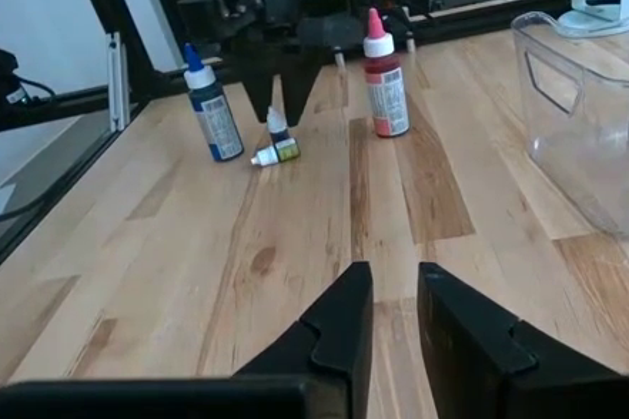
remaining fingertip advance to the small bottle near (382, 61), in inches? 14 in
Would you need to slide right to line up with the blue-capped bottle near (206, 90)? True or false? false
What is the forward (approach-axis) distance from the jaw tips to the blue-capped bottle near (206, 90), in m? 0.37 m
